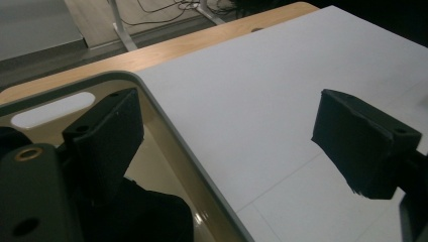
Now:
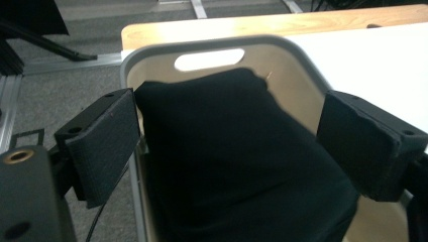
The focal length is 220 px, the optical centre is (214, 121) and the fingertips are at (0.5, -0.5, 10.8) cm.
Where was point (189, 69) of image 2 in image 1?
[37, 124]
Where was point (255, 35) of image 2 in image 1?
[94, 75]
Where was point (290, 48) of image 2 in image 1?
[134, 79]
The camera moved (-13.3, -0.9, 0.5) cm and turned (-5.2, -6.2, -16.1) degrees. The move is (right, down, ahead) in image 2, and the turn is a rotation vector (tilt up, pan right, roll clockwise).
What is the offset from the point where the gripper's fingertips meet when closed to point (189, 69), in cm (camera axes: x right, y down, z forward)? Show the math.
In image 1: (37, 124)
Lens distortion: small
Without the rotation = (37, 124) rotated by (5.2, 6.2, 16.1) degrees = (79, 62)
Shift in x = 79 - 189 = -110 px
Pixels from centre = 79 - 214 = -135 px
Depth = (focal length * move right - pixels from centre * move ahead) / shift = (220 * (-13.3) - (-135) * 0.5) / (-110) = (-2926 - (-67.5)) / (-110) = -2858.5 / (-110) = 26.0 cm
Right of the camera = (x - centre x) * depth / focal length = (189 - 214) * 26.0 / 220 = -3.0 cm
Down from the camera = (y - centre y) * depth / focal length = (69 - 121) * 26.0 / 220 = -6.1 cm
From the fingertips = (right, down, depth) - fingertips = (-3.0, -6.1, 26.0) - (0.5, -0.5, 10.8) = (-3.5, -5.6, 15.2) cm
Would the fingertips close on that exact spot? no
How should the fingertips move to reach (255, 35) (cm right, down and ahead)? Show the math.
In image 1: (94, 75)
Lens distortion: small
Without the rotation = (94, 75) rotated by (5.2, 6.2, 16.1) degrees = (140, 29)
Shift in x = 140 - 255 = -115 px
Pixels from centre = 140 - 214 = -74 px
Depth = (focal length * move right - pixels from centre * move ahead) / shift = (220 * (-13.3) - (-74) * 0.5) / (-115) = (-2926 - (-37)) / (-115) = -2889 / (-115) = 25.1 cm
Right of the camera = (x - centre x) * depth / focal length = (255 - 214) * 25.1 / 220 = 4.7 cm
Down from the camera = (y - centre y) * depth / focal length = (35 - 121) * 25.1 / 220 = -9.8 cm
From the fingertips = (right, down, depth) - fingertips = (4.7, -9.8, 25.1) - (0.5, -0.5, 10.8) = (4.2, -9.3, 14.3) cm
Would the fingertips close on that exact spot? no
